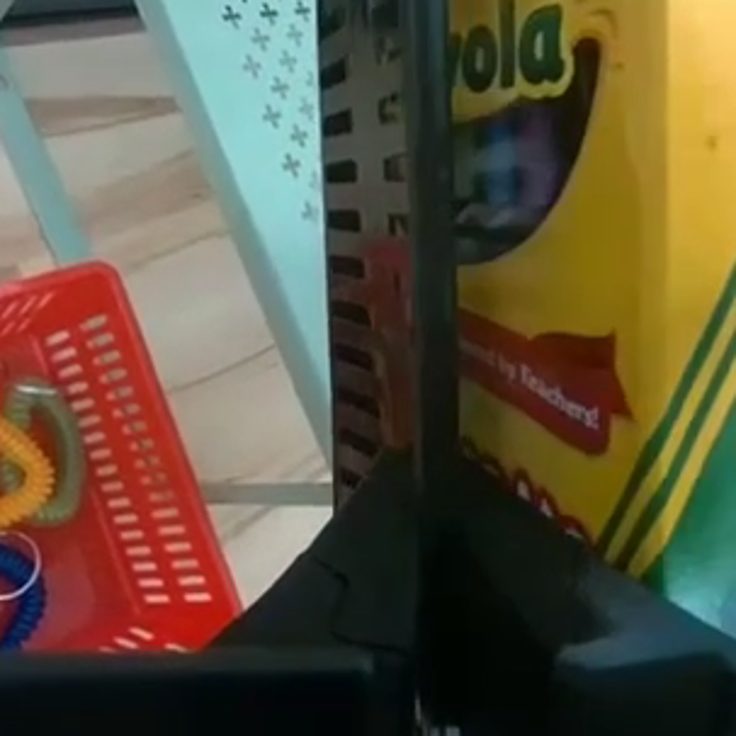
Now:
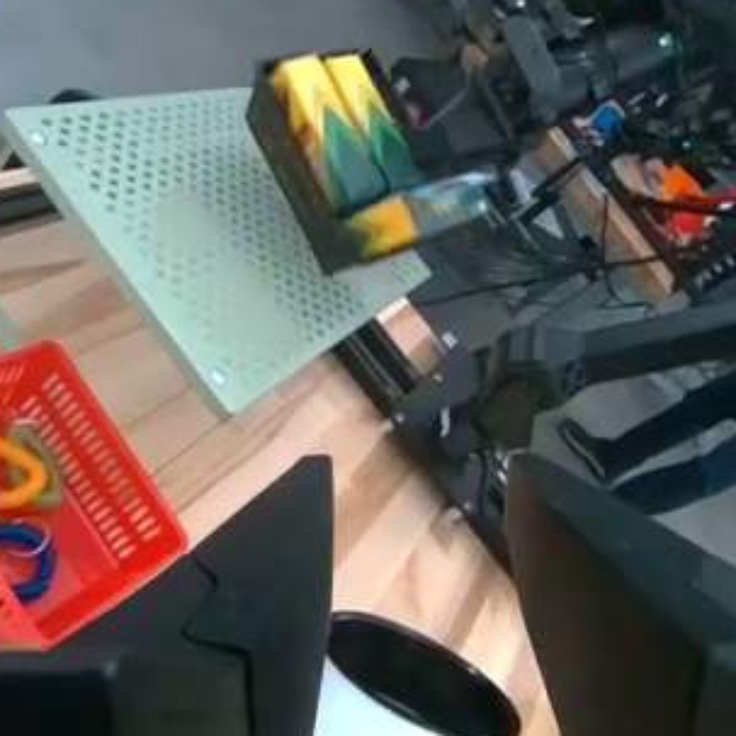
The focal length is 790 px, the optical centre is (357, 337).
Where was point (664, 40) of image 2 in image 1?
out of view
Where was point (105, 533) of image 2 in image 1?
[131, 563]
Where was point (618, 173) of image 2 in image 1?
out of view
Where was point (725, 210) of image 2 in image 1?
out of view
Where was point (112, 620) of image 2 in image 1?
on the gripper
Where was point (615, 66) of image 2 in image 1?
out of view
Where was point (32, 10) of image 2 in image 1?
out of view
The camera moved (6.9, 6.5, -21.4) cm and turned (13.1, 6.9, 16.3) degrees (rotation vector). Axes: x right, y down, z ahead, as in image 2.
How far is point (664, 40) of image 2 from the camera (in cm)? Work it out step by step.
Match in image 1: out of view, so can't triangulate
Depth by eye ≈ 54.0 cm
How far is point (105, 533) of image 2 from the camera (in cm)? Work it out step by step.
Match in image 1: (131, 563)
Lens distortion: small
Without the rotation = (131, 563) rotated by (-13.1, -6.9, -16.3) degrees = (106, 869)
Shift in y = 869 − 533 = 336 px
Pixels from centre = 869 − 337 = 532 px
Depth = (focal length × move down − pixels from centre × move ahead) / shift = (790 × 6.5 − 532 × (-21.4)) / 336 = (5135 − (-11384.8)) / 336 = 16519.8 / 336 = 49.2 cm
